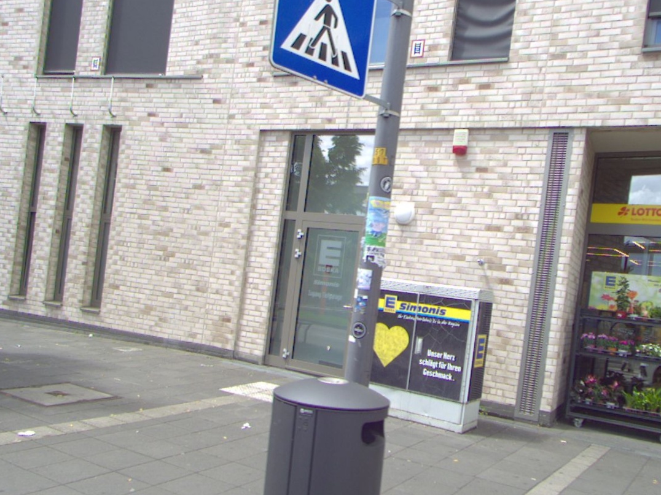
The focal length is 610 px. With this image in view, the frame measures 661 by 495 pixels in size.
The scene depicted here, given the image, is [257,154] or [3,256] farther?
[3,256]

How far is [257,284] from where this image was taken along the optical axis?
979 centimetres

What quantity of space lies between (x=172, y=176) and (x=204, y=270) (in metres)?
1.70

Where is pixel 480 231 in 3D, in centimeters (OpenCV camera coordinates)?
(201, -20, 806)

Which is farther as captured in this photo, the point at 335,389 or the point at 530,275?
the point at 335,389

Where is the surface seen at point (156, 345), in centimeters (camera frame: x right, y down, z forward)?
(-299, 162, 1043)

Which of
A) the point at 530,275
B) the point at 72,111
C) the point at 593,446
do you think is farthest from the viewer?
the point at 72,111

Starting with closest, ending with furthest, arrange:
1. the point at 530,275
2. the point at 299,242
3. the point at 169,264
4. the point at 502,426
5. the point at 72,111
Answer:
the point at 502,426
the point at 530,275
the point at 299,242
the point at 169,264
the point at 72,111

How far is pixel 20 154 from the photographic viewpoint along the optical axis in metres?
12.0

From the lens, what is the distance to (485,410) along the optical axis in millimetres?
7680

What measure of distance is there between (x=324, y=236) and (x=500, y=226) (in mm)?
3701

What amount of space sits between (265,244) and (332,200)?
1.63 metres

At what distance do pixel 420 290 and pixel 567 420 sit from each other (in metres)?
2.93

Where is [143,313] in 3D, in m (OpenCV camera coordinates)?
(-3.23, 1.11, 10.58)

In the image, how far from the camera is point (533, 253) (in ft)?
25.2

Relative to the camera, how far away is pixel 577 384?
7776 millimetres

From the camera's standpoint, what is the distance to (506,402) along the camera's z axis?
760 cm

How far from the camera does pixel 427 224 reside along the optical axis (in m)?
8.44

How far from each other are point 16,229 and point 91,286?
6.59 ft

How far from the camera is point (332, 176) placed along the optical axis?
1086 centimetres

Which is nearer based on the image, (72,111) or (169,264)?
(169,264)

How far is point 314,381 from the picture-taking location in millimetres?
8681

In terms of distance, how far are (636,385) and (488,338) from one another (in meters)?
2.94
